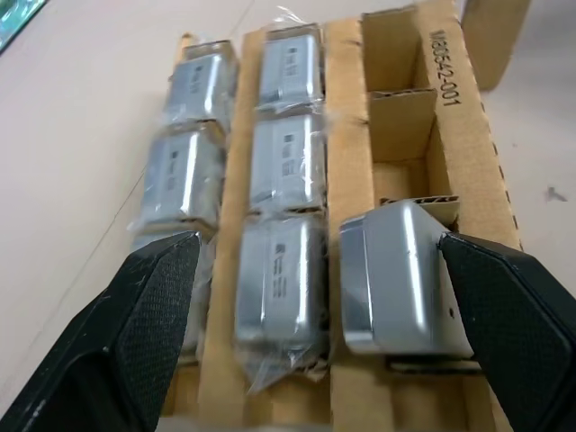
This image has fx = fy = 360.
| the point at (x=513, y=306) distance to camera | 7 centimetres |
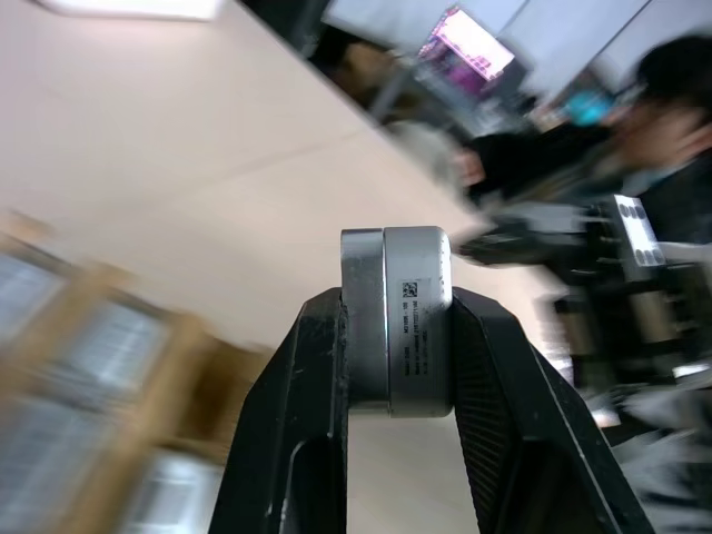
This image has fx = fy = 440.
| the point at (x=395, y=366) distance to camera | 9 centimetres |
